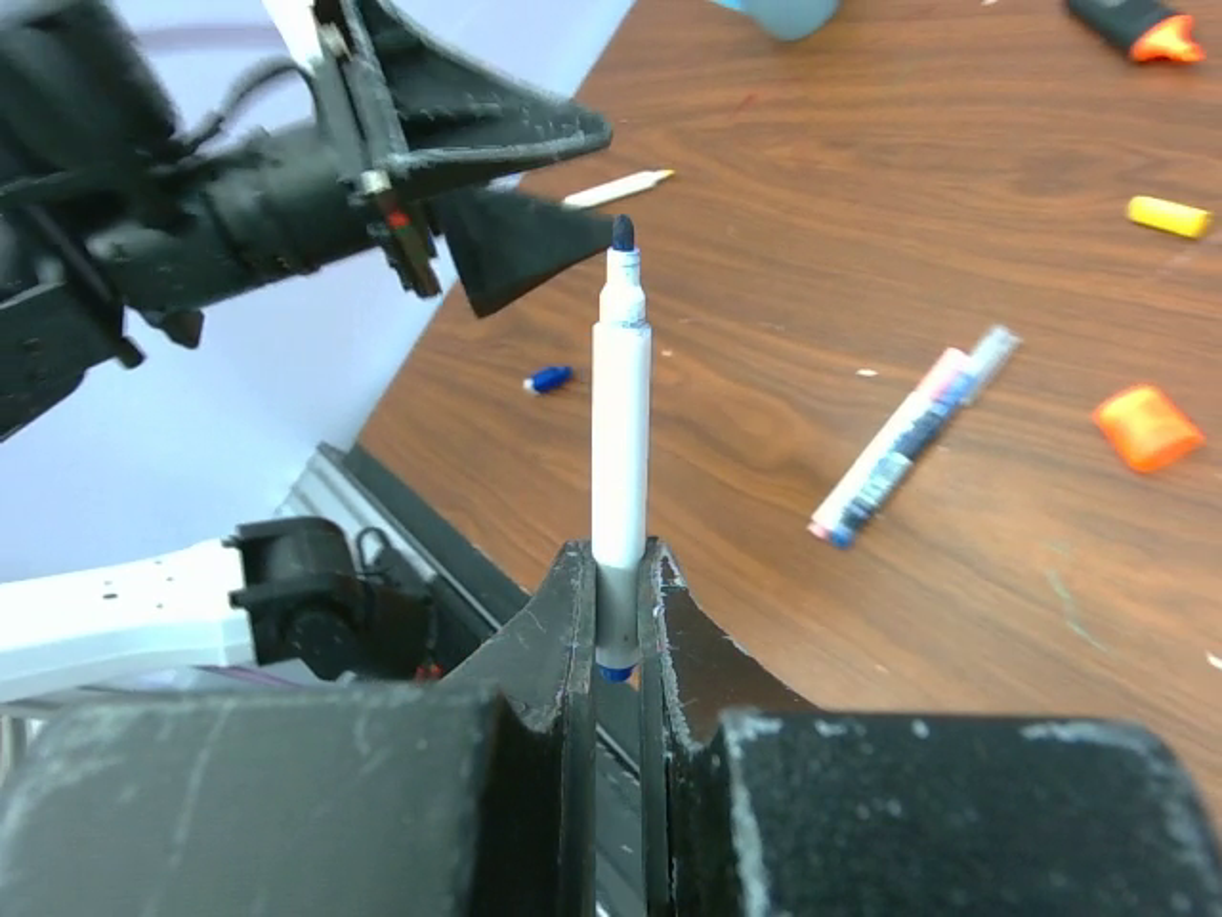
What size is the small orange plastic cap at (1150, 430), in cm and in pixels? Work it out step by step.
Real size ≈ 3.5 cm
Edge pixels: (1123, 392), (1172, 461)
Size in pixels = √((1172 - 1123)² + (461 - 392)²) = 85 px
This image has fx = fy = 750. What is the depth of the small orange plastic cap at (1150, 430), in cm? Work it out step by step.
Distance from the camera = focal length · real size / size in pixels = 750 · 3.5 / 85 = 30.9 cm
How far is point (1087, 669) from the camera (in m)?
0.313
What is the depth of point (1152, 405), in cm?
32.3
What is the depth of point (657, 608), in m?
0.106
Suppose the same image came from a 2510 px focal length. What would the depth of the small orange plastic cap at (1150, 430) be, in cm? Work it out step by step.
Distance from the camera = focal length · real size / size in pixels = 2510 · 3.5 / 85 = 103.4 cm
